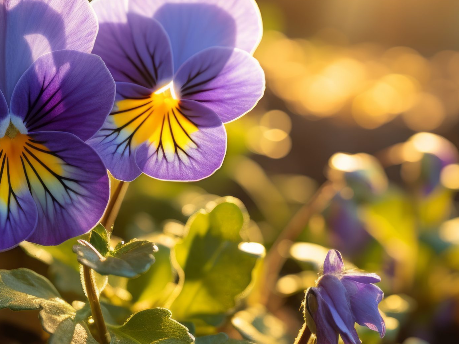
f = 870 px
Estimate the distance that separates the flower stem near [88, 272] and the green leaf near [48, 305]. Roughly is fine.

0.01 m.

